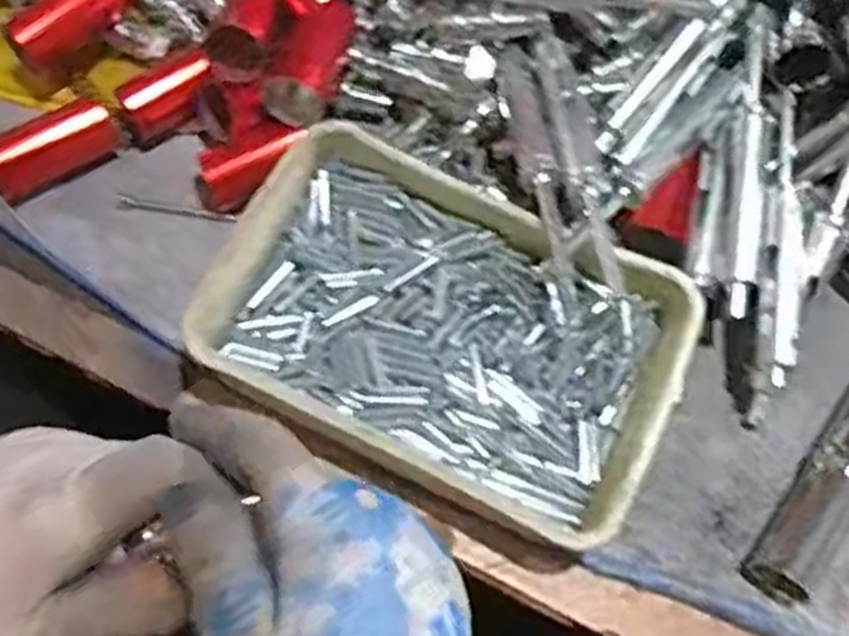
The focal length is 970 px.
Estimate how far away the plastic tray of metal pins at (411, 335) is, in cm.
43.8
